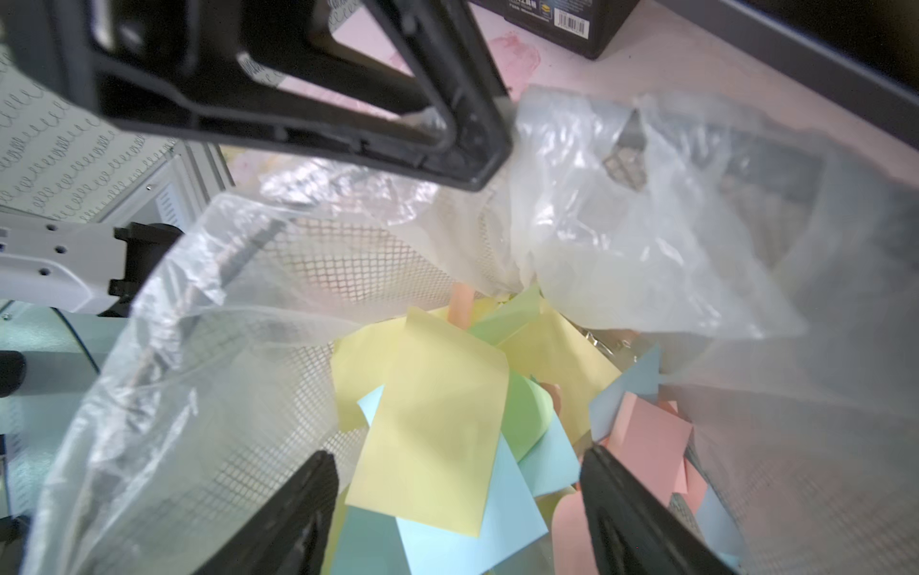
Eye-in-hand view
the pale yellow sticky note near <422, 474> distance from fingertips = 4 cm
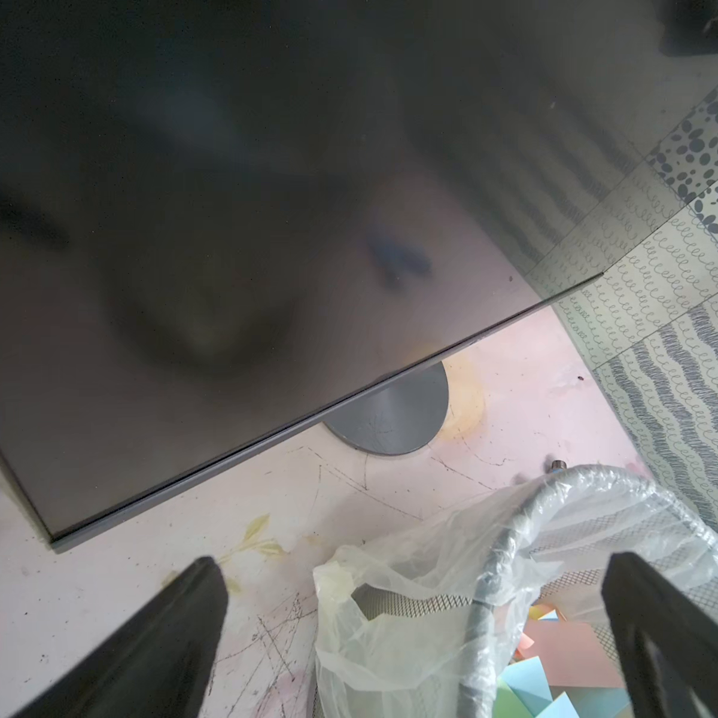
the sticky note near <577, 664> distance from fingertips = 27 cm
